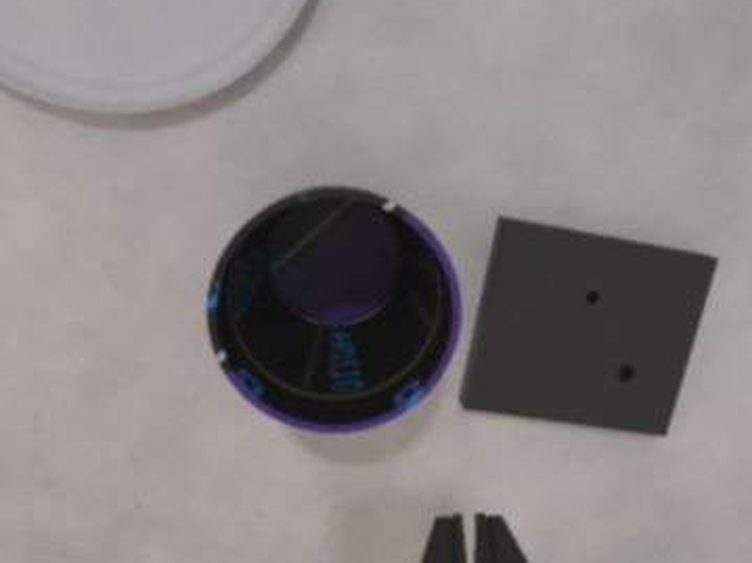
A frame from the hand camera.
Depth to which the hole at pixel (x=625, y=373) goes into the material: 6mm
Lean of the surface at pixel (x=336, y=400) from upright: 3 deg
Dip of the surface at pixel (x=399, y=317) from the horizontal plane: 85 deg
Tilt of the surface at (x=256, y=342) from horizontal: 86 deg
